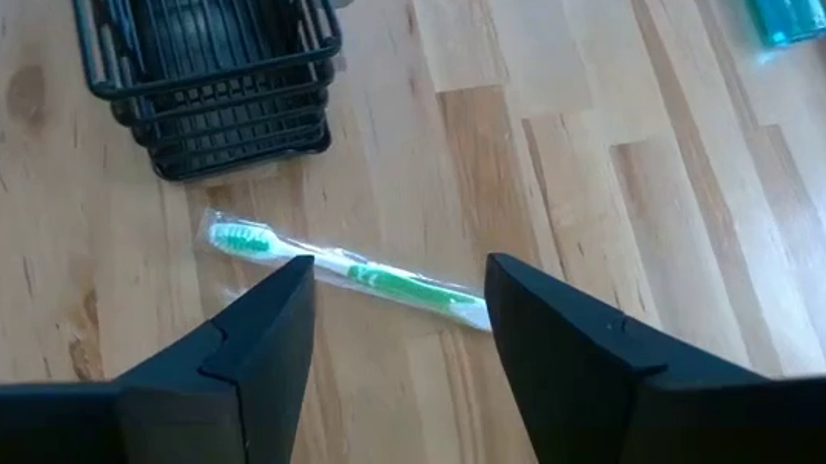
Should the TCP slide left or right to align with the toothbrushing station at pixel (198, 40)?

That's left.

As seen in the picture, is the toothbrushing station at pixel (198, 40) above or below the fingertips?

The toothbrushing station at pixel (198, 40) appears above the fingertips in the picture.

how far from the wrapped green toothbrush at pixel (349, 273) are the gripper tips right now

Approximately 125 mm.

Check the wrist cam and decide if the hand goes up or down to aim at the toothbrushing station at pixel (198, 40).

Go up to aim at the toothbrushing station at pixel (198, 40).

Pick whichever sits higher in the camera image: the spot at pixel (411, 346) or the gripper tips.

The gripper tips are higher in the camera image.

